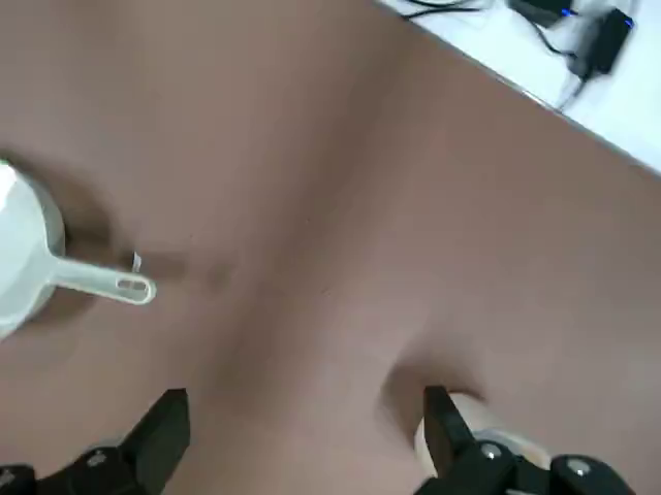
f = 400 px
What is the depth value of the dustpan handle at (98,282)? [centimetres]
50 centimetres

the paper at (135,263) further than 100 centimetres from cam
No

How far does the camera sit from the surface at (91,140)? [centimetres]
50 centimetres

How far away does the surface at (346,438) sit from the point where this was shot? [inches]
23 inches

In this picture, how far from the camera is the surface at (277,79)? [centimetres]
52 centimetres

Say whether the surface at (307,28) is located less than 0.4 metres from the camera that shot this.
No

